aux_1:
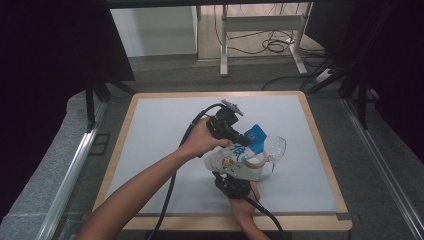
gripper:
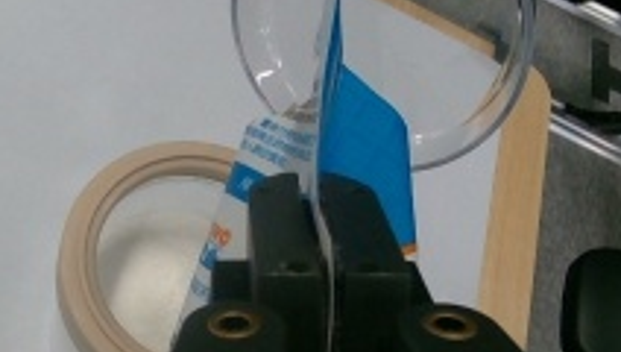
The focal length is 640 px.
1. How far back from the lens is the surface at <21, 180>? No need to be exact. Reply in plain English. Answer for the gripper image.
The distance from the camera to the surface at <21, 180> is 266 millimetres.
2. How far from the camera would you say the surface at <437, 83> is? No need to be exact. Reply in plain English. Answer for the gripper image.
The camera sees the surface at <437, 83> at a depth of 394 millimetres.
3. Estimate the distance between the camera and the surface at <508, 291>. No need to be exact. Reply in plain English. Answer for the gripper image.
The photo places the surface at <508, 291> at a depth of 350 millimetres.
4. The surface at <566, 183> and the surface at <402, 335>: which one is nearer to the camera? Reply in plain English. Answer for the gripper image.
Of the surface at <566, 183> and the surface at <402, 335>, the camera is closer to the surface at <402, 335>.
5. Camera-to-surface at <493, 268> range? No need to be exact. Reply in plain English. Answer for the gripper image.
The z-distance from the camera to the surface at <493, 268> is 352 millimetres.
